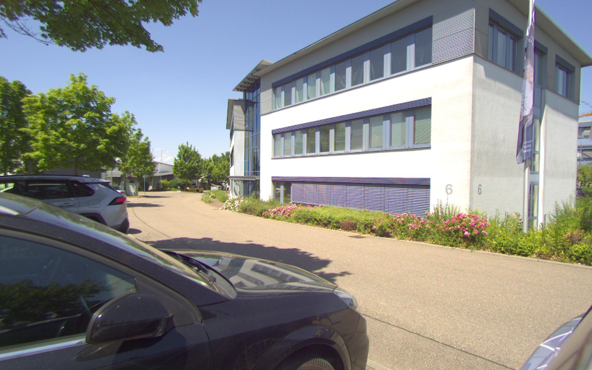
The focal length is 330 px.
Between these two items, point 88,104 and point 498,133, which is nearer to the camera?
point 498,133

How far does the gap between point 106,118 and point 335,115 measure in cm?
1604

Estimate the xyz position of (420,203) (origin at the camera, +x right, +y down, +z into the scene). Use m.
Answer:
(5.31, 0.76, 14.04)

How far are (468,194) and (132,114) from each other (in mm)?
37151

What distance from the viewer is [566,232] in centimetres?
756

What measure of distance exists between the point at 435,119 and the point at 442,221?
17.3 ft

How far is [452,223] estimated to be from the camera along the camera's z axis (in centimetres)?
917

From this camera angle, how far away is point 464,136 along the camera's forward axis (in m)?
12.4

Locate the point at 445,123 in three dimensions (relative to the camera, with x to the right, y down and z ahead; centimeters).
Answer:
(587, -235, 1297)

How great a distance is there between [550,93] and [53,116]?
93.5ft

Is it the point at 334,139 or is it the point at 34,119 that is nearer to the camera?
the point at 334,139

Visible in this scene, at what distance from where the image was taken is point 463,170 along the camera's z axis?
492 inches

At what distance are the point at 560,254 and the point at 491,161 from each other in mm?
6275

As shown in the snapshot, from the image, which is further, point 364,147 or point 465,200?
point 364,147

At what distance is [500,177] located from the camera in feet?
44.6

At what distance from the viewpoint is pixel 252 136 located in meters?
29.7

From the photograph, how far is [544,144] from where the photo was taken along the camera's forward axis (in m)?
16.8

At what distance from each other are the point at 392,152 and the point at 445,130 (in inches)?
102

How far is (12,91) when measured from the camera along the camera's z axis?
21.8 meters

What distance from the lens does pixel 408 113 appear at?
14473 millimetres

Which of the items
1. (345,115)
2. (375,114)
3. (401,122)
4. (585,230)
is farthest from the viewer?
(345,115)

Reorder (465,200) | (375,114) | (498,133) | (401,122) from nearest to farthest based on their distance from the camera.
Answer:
(465,200)
(498,133)
(401,122)
(375,114)

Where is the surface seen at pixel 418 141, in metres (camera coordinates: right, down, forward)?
(5.30, -1.80, 14.21)
